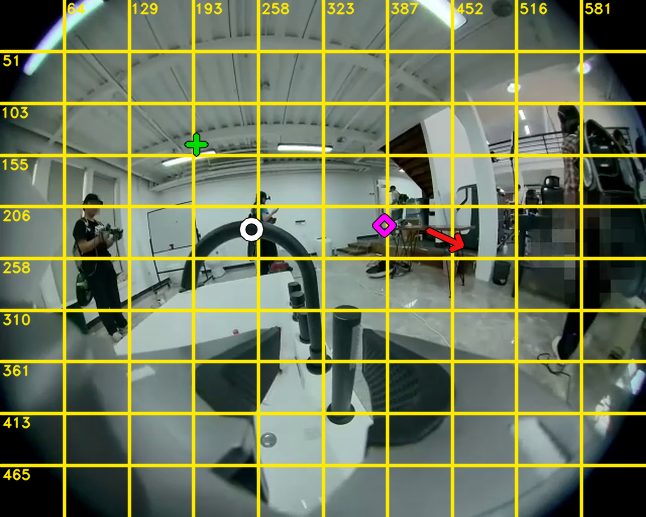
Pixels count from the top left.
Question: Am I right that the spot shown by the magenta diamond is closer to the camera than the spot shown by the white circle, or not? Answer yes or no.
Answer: no

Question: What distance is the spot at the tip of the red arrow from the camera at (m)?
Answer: about 2.15 m

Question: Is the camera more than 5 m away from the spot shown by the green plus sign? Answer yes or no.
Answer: no

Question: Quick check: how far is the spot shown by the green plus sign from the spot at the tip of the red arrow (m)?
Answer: about 5.26 m

